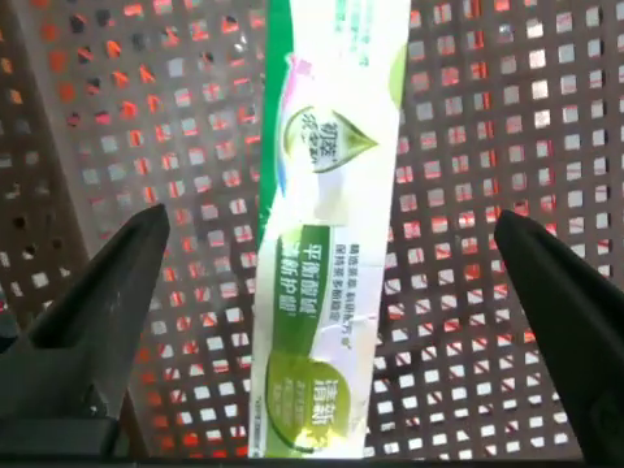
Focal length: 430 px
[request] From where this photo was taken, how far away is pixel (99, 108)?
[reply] 17.0 centimeters.
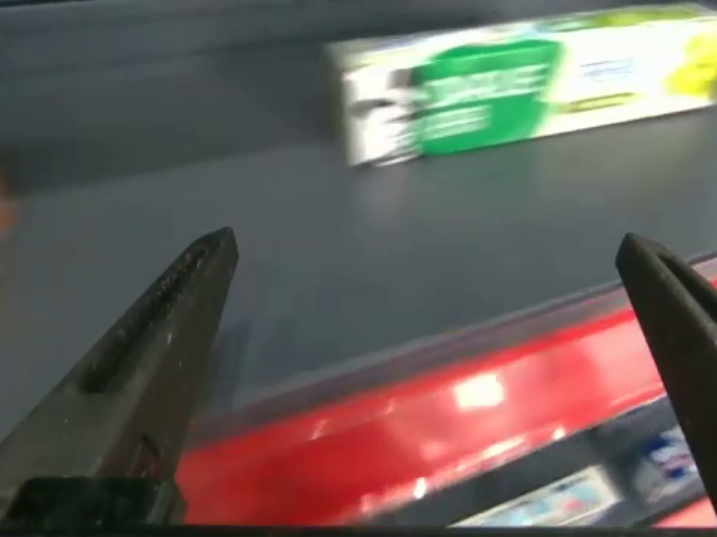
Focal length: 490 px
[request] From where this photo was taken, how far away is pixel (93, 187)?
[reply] 26.6 centimeters.
